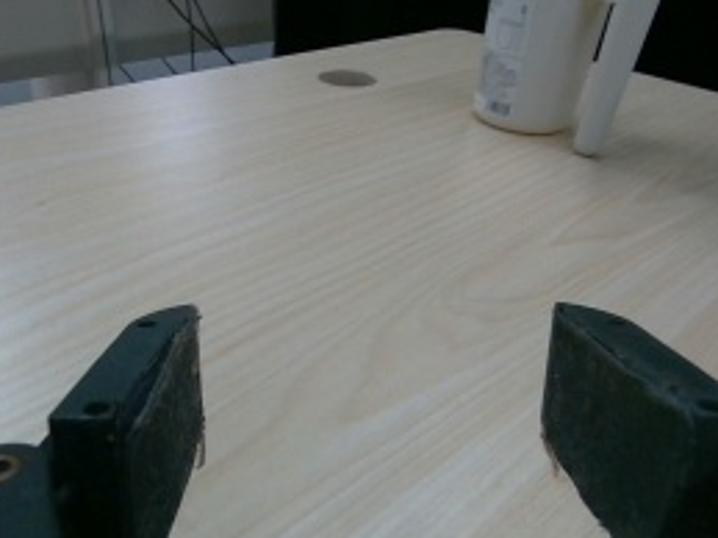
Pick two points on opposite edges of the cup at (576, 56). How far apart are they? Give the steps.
Real span ~ 9.2 cm
Endpoints: (486, 42), (634, 65)
Span in pixels = sqrt((634 - 486)**2 + (65 - 42)**2) = 150 px
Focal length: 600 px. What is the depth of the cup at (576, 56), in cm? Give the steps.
Depth = focal length * real span / span in pixels = 600 * 9.2 / 150 = 36.8 cm
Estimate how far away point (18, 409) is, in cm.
18.8
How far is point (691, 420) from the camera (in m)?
0.067
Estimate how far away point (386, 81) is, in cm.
49.8
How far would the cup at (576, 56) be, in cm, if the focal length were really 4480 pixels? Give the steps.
Depth = focal length * real span / span in pixels = 4480 * 9.2 / 150 = 274.8 cm
